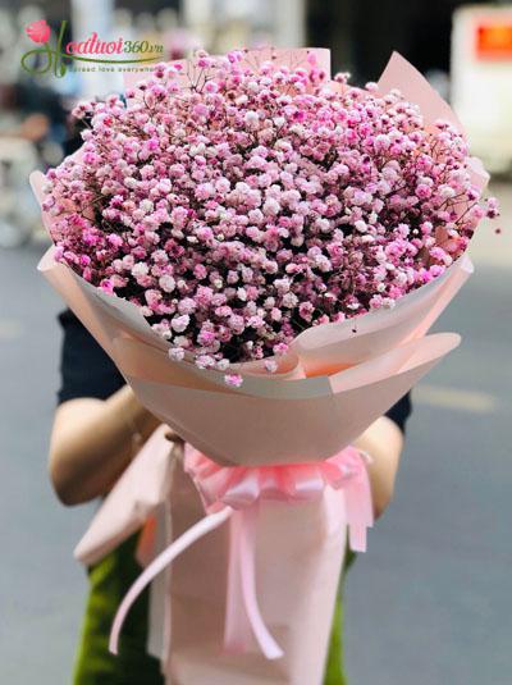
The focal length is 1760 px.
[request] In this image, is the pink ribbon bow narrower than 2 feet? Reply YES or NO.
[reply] YES
